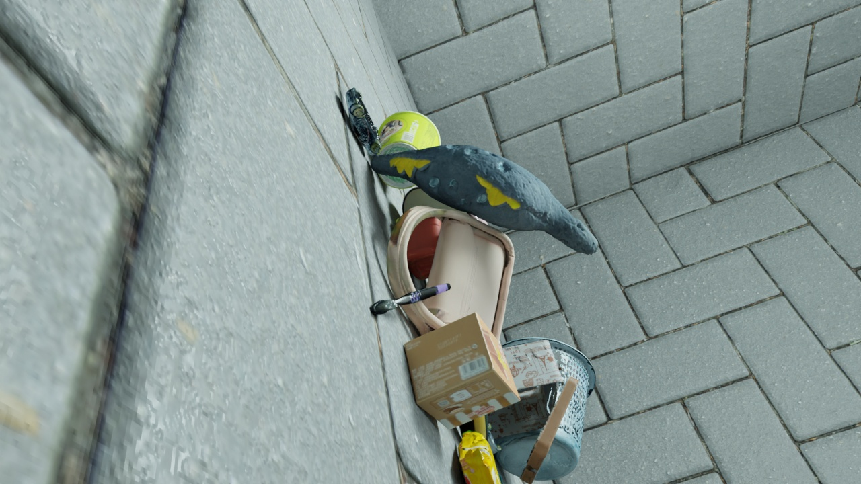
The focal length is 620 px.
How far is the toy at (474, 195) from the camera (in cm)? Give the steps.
Opposite edges: (371, 157), (598, 248)
Physical span parallel to the image plane ≈ 34.1 cm
Span in the image = sqrt((598 - 371)^2 + (248 - 157)^2) = 245 px
Depth = focal length * physical span / span in the image = 620 * 34.1 / 245 = 86.3 cm
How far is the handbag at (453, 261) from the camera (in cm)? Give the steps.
Opposite edges: (422, 206), (422, 335)
Physical span parallel to the image plane ≈ 17.2 cm
Span in the image = 335 - 206 = 129 px
Depth = focal length * physical span / span in the image = 620 * 17.2 / 129 = 82.7 cm
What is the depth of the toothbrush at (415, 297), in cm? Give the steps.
Opposite edges: (370, 310), (450, 284)
Physical span parallel to the image plane ≈ 9.4 cm
Span in the image = sqrt((450 - 370)^2 + (310 - 284)^2) = 84 px
Depth = focal length * physical span / span in the image = 620 * 9.4 / 84 = 69.4 cm
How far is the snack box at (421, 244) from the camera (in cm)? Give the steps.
Opposite edges: (431, 217), (417, 279)
Physical span parallel to the image plane ≈ 9.7 cm
Span in the image = sqrt((431 - 417)^2 + (279 - 217)^2) = 64 px
Depth = focal length * physical span / span in the image = 620 * 9.7 / 64 = 94.0 cm
